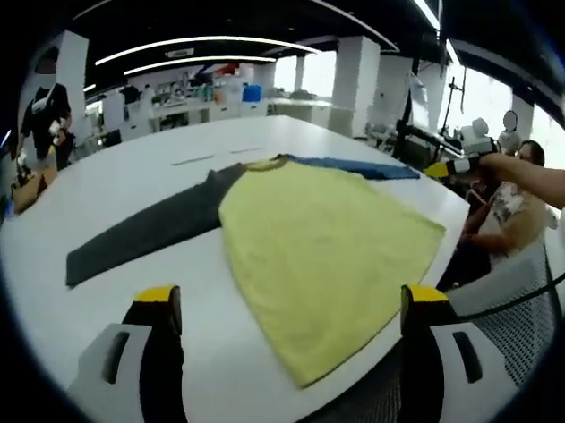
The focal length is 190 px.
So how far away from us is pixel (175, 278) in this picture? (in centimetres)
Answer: 19.2 cm
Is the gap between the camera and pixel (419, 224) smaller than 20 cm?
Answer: no
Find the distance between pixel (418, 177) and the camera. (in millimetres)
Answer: 491 mm
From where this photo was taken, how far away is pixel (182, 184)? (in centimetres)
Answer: 37.3 cm
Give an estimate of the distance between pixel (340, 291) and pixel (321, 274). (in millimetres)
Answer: 31 mm
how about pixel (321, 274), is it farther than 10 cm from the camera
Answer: yes
